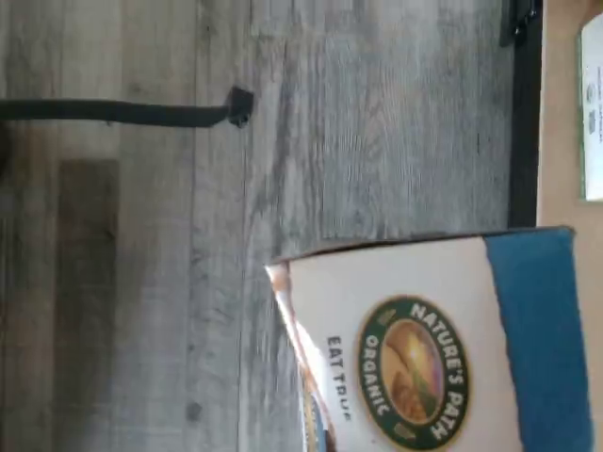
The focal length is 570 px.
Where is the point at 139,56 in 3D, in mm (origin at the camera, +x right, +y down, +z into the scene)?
(-154, -164, 520)

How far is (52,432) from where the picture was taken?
508 mm

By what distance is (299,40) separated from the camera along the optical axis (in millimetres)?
514

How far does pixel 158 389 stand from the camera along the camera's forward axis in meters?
0.505

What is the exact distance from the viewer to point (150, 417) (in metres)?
0.505

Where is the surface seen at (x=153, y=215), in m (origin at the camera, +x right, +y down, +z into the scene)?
(-0.141, -0.019, 0.512)

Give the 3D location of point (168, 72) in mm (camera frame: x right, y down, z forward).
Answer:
(-128, -148, 518)

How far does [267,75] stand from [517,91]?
218 millimetres

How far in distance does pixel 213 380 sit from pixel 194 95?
256 mm

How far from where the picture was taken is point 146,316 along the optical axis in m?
0.508

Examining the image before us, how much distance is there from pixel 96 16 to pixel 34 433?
0.380m

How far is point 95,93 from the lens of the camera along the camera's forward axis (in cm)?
52.0

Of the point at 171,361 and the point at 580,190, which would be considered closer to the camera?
the point at 580,190

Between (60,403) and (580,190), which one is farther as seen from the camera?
(60,403)

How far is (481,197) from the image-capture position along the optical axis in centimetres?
50.3

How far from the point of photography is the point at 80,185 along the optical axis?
516 millimetres

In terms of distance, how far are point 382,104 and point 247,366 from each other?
26.3 centimetres

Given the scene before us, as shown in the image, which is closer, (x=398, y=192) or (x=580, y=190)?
(x=580, y=190)

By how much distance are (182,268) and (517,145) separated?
0.309 m

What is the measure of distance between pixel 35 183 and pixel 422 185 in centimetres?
34.9

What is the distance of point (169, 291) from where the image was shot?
1.668 feet
